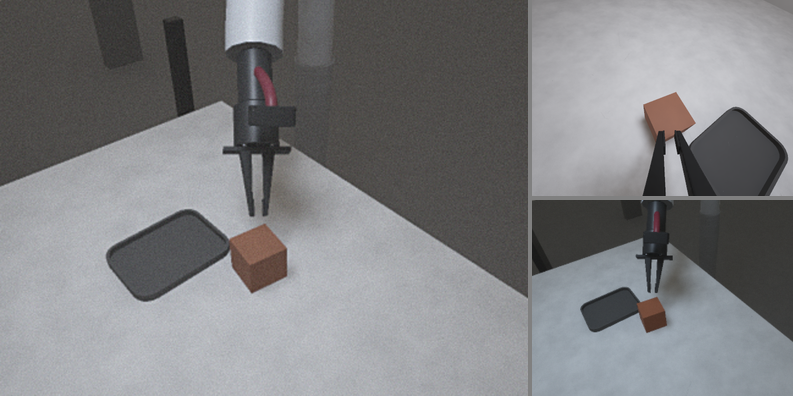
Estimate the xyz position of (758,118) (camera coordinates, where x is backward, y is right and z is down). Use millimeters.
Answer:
(-214, 195, 42)

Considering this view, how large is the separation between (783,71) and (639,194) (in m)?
0.447

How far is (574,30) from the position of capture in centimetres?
28.6

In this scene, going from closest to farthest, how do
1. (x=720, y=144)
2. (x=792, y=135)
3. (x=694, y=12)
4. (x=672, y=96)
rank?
(x=672, y=96)
(x=720, y=144)
(x=792, y=135)
(x=694, y=12)

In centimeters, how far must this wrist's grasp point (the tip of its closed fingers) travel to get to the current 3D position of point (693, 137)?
8.9

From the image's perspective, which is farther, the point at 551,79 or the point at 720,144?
the point at 551,79

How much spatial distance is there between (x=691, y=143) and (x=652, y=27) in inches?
13.79

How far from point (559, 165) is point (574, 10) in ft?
1.429

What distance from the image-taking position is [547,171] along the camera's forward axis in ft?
0.461

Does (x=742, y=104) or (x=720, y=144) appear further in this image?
(x=742, y=104)

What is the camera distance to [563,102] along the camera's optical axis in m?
0.188

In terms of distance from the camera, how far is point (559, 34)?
27.2 centimetres

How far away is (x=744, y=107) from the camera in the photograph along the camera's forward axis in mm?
222

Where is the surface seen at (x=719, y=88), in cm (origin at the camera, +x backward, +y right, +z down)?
(-24.2, 13.0, -2.3)

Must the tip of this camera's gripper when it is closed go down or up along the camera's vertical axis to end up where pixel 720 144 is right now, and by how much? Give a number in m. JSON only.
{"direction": "down", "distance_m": 0.040}

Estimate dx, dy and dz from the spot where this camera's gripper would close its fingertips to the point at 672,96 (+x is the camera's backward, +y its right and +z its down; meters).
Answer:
(-0.044, 0.008, -0.041)

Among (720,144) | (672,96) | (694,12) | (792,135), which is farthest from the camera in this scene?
(694,12)

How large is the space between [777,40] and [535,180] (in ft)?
2.275

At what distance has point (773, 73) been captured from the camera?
28.7 centimetres

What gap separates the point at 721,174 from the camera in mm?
157

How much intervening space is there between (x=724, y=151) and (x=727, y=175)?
0.032 m

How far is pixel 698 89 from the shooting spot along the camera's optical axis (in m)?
0.234

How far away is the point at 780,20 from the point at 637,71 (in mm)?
684

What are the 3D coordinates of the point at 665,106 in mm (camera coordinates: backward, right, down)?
(-146, 4, 12)

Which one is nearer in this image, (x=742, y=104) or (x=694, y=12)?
(x=742, y=104)

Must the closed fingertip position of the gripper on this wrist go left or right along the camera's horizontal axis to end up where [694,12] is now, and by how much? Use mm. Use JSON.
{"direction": "right", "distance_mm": 118}

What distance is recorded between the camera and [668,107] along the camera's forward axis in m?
0.146
